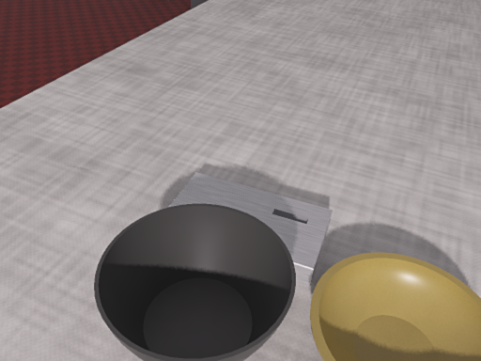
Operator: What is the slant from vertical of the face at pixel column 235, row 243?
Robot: 21°
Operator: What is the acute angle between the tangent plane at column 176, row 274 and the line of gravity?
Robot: 27°
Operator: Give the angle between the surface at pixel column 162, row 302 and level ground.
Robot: 0°
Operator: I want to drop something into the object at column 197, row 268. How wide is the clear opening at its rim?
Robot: 3.2 inches
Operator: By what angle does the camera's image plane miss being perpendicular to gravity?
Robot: 52°
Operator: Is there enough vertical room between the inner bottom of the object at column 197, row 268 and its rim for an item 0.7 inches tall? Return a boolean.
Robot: true
